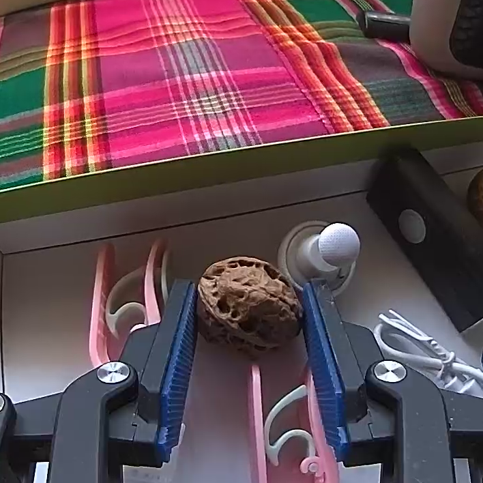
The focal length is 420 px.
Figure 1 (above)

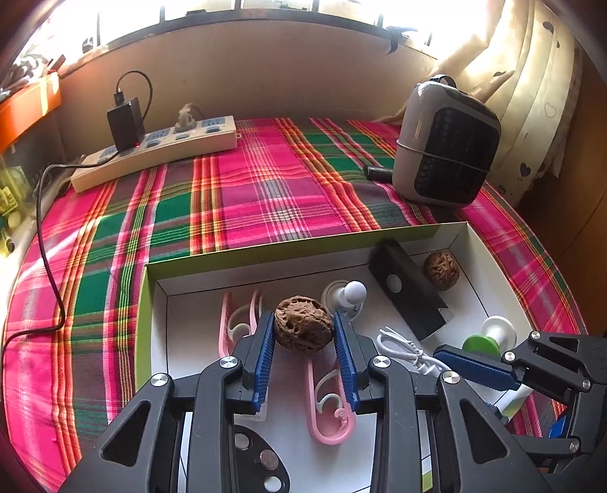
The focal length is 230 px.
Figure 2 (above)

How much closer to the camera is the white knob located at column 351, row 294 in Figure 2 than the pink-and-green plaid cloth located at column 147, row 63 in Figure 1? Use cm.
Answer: 9.2 centimetres
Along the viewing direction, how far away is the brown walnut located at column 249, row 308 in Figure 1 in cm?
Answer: 10.4 centimetres
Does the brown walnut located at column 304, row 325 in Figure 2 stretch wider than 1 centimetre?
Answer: yes
